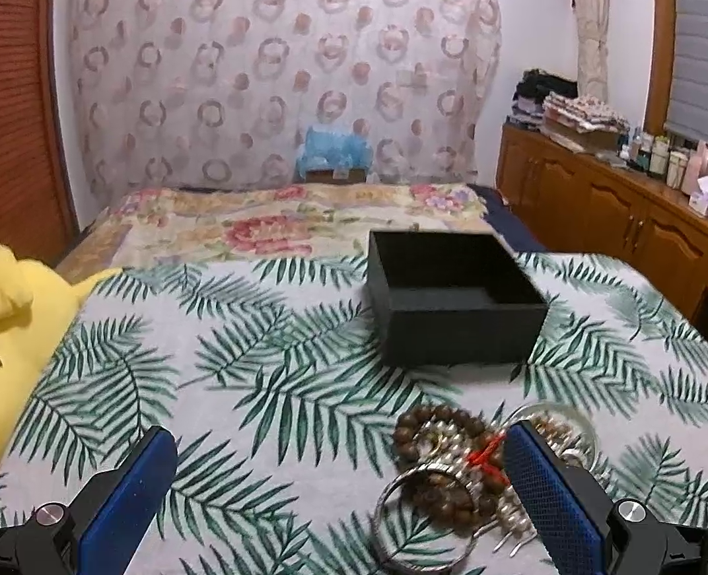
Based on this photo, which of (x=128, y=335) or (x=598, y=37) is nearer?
(x=128, y=335)

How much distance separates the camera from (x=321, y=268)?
0.43m

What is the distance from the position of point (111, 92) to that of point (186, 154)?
0.58 meters

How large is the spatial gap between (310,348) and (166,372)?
0.12 meters

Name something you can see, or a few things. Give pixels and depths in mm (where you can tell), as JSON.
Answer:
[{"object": "silver bangle", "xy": [411, 551]}, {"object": "open black box", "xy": [450, 297]}, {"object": "palm-leaf cloth", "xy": [275, 392], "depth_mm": 283}]

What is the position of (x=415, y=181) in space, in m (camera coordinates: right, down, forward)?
(0.347, -0.595, 2.217)

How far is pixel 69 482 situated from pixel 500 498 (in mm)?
274

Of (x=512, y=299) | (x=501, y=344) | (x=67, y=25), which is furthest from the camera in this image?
(x=67, y=25)

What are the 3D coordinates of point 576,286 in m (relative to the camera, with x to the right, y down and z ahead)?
(0.263, -0.005, 0.429)

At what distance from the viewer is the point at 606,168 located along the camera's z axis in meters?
1.40

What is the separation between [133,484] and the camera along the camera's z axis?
0.08 meters

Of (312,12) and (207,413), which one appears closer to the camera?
(207,413)

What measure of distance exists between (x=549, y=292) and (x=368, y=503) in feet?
1.03

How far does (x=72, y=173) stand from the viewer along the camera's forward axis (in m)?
1.86

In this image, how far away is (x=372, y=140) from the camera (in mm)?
2113

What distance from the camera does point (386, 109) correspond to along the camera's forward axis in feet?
6.69

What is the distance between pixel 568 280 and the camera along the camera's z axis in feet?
1.44

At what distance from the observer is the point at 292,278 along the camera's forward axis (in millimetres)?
414
